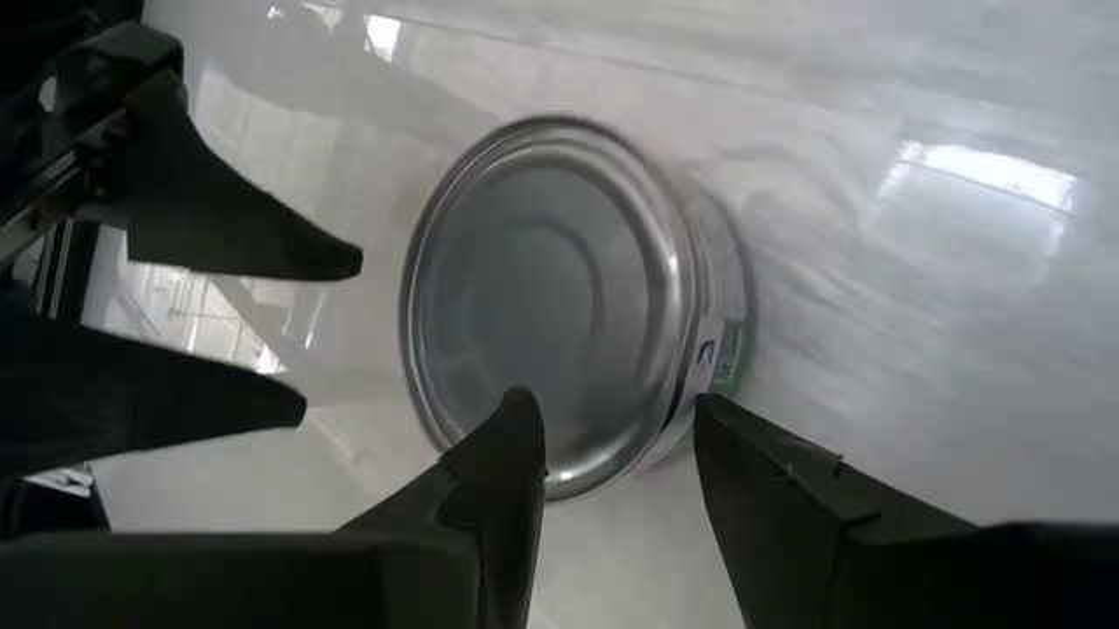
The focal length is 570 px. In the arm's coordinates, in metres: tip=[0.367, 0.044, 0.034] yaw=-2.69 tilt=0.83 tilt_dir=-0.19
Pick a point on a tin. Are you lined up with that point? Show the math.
Tin: at (542, 299)
Where the gripper would land, going straight down: (620, 412)
Error right in the image ≈ -0.014 m
Error up in the image ≈ 0.022 m
Image right, in the arm's axes = (cos(yaw), sin(yaw)) = (cos(-2.69), sin(-2.69)) = (-0.900, -0.436)
Image up, in the arm's axes = (-sin(yaw), cos(yaw)) = (0.436, -0.900)
Move = error right × image right + error up × image up = -0.014 × (-0.900, -0.436) + 0.022 × (0.436, -0.900) = (0.022, -0.014) m
Goal = tip + move = (0.367, 0.044) + (0.022, -0.014) = (0.389, 0.030) m
Length of the move = √(0.022² + (-0.014)²) = 0.026 m
Lined up (within 0.02 m)? 0.026 ≥ 0.02, so no
